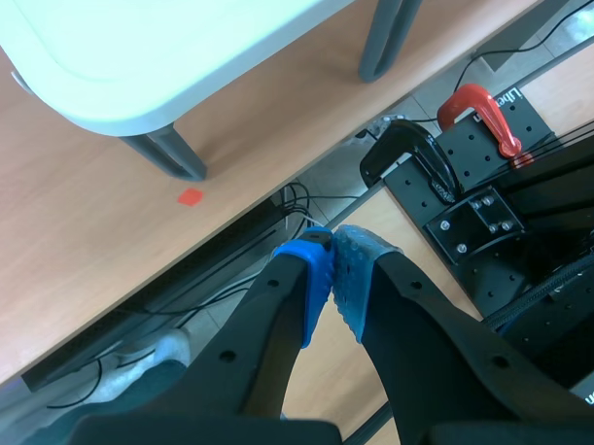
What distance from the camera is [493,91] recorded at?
3.854ft

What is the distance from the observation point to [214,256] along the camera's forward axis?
595mm

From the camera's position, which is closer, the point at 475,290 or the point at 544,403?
the point at 544,403

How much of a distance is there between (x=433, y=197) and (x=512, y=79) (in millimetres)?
1009

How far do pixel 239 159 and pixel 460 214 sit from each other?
25.3 cm

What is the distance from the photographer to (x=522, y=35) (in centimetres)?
106.0

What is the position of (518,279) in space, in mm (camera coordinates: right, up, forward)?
(244, -63, 414)

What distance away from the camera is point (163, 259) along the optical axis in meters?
0.44

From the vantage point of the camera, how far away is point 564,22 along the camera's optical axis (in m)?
1.19

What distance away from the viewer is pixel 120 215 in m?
0.44

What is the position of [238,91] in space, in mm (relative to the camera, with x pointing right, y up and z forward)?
(-69, 155, 456)

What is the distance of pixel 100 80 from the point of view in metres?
0.22

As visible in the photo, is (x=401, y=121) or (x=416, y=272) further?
(x=401, y=121)

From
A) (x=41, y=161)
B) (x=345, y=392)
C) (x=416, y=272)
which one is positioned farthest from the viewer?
(x=41, y=161)

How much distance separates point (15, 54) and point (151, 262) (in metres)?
0.26

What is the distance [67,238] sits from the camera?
436 mm

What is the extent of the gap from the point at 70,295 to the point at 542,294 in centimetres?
50.1

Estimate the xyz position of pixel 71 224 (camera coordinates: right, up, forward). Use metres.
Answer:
(-0.260, -0.003, 0.437)

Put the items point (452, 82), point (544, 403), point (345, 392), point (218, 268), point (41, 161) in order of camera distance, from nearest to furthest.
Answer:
point (544, 403)
point (345, 392)
point (41, 161)
point (218, 268)
point (452, 82)

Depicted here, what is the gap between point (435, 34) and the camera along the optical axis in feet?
1.54

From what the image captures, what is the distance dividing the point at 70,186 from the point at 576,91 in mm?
603

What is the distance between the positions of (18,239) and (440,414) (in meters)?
0.50
